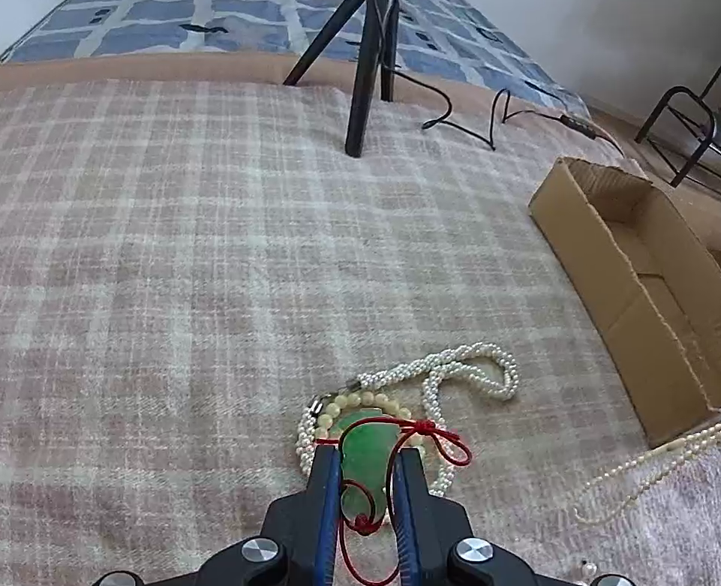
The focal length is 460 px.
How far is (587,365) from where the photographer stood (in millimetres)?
314

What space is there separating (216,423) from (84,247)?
15.2 cm

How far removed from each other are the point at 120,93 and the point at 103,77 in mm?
49

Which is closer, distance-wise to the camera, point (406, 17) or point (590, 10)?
point (406, 17)

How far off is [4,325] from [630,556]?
414 millimetres

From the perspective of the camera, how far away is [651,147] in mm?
1817

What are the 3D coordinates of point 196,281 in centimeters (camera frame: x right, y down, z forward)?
(-10.0, -0.8, 27.2)

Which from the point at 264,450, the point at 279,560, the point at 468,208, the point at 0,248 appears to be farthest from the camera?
the point at 468,208

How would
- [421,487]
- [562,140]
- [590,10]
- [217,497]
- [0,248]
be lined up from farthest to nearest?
1. [590,10]
2. [562,140]
3. [0,248]
4. [217,497]
5. [421,487]

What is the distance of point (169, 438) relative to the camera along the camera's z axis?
209 millimetres

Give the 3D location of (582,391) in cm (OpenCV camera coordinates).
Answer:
(15.8, 6.7, 29.6)

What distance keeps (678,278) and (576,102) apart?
1.702 ft

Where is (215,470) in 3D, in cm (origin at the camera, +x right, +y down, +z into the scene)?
(-7.1, 8.5, 20.4)

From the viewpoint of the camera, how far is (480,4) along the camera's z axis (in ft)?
4.838

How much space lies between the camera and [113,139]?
1.117 ft

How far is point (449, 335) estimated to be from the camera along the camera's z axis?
297mm

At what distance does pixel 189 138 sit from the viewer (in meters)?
0.363

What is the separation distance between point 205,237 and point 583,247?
28.9 cm

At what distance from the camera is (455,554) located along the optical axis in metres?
0.073

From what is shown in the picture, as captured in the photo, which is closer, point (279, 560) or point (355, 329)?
point (279, 560)

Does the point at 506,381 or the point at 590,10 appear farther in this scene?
the point at 590,10

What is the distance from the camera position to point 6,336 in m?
0.210

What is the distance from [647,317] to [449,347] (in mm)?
150
